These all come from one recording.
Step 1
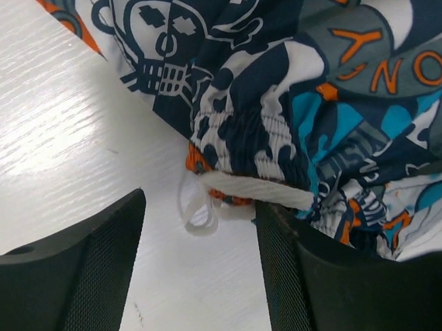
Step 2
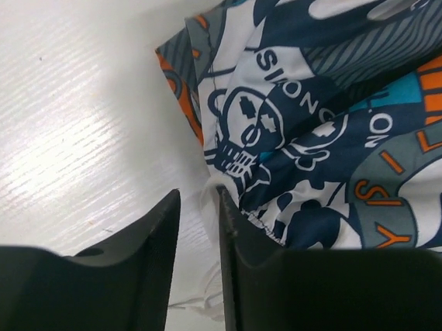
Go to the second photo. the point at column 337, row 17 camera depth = 16.1 cm.
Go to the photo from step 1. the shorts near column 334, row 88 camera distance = 16.0 cm.
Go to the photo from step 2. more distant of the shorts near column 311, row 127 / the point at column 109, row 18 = The shorts near column 311, row 127.
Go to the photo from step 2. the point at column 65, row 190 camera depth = 18.0 cm.
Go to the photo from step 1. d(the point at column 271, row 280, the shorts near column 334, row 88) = 10.5 cm.
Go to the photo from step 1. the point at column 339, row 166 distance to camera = 17.1 cm.
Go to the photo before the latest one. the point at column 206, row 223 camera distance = 21.7 cm.
